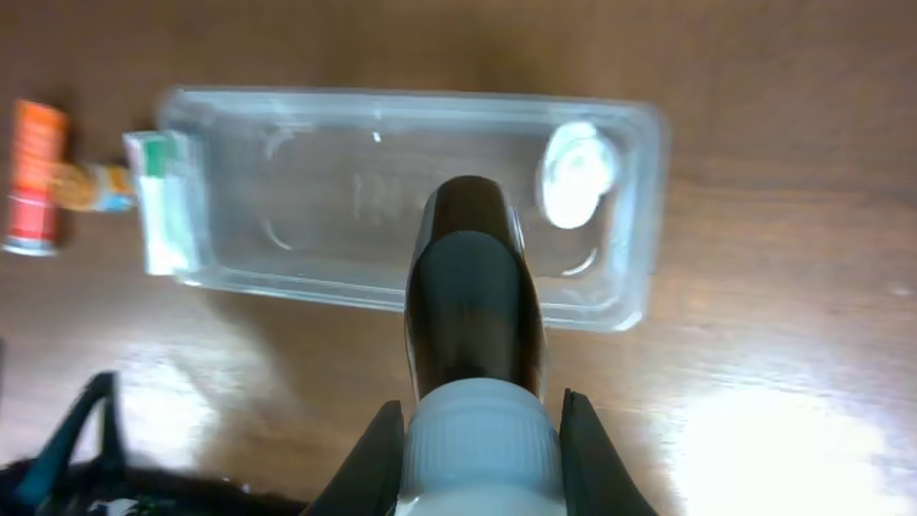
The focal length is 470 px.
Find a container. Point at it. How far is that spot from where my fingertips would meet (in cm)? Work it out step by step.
Where the fingertips would meet: pixel (453, 427), depth ≈ 9.5 cm
Container: pixel (307, 169), depth ≈ 40.1 cm
Ahead = object depth - fingertip depth = 40.1 - 9.5 = 30.6 cm
Right of the fingertips ≈ -12.7 cm
Down from the fingertips ≈ -11.0 cm
Total distance = sqrt(ahead^2 + right^2 + down^2) = sqrt(30.6^2 + (-12.7)^2 + (-11.0)^2) = 34.9 cm
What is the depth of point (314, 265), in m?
0.413
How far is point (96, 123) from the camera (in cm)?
43.1
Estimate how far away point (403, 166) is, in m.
0.385
